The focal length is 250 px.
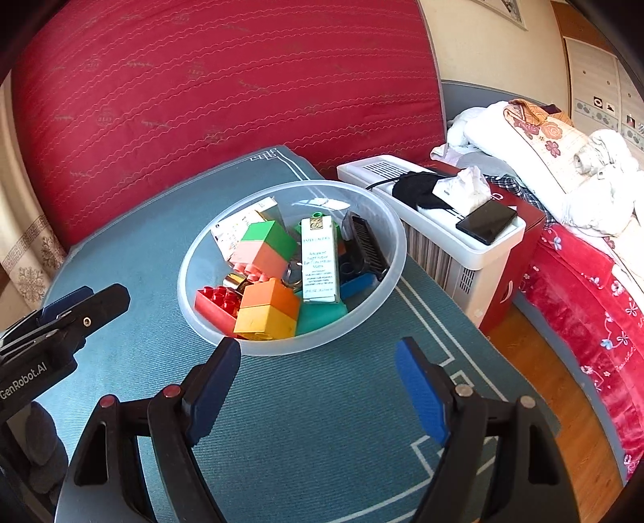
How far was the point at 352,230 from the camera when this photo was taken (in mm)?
218

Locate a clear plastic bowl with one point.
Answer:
(387, 217)

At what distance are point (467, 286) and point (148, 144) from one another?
90.2cm

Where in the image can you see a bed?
(570,271)

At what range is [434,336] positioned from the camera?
17.4 centimetres

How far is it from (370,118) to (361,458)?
92.5cm

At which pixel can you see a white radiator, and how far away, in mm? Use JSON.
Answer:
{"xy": [435, 237], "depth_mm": 423}

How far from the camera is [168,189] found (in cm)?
56.3

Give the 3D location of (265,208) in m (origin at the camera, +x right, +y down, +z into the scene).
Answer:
(-0.054, -0.070, 0.246)

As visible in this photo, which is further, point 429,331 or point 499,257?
point 499,257

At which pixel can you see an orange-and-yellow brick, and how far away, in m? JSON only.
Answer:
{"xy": [268, 308], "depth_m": 0.164}

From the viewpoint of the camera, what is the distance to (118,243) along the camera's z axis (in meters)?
0.408

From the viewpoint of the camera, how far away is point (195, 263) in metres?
0.242

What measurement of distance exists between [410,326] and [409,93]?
3.174 ft

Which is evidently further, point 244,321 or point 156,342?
point 156,342

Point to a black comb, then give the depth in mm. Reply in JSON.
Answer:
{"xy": [364, 243], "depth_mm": 206}

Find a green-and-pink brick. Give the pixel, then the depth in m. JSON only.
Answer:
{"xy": [266, 246], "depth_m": 0.187}

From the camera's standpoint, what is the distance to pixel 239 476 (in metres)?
0.118

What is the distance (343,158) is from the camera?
0.786 metres

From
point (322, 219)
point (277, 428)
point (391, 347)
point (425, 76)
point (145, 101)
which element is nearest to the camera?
point (277, 428)

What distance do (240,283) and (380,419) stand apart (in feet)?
0.531

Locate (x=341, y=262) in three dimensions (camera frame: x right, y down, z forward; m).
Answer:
(0.021, -0.011, 0.211)

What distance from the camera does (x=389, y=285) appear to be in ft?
0.571
